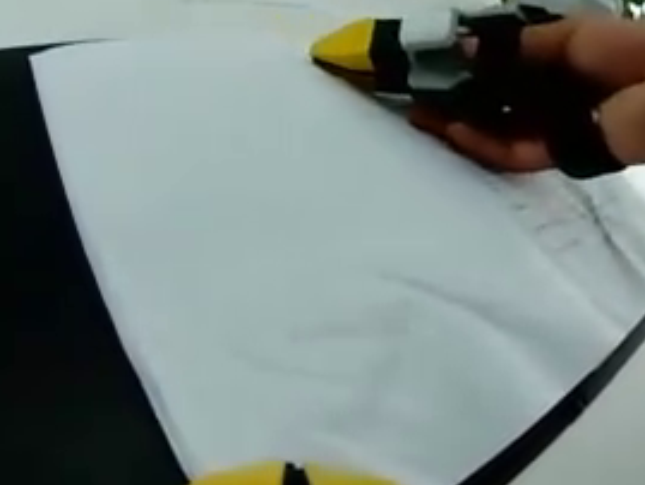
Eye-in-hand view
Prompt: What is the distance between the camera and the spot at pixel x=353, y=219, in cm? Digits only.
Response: 21.0

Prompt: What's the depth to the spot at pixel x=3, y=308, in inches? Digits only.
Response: 5.2

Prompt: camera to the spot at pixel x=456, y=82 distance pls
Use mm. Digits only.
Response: 260

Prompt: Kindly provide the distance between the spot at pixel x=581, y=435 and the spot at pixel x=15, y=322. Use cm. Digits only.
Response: 19.9

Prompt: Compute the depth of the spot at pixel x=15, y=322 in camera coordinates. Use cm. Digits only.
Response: 13.0

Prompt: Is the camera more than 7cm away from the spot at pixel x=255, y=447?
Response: yes

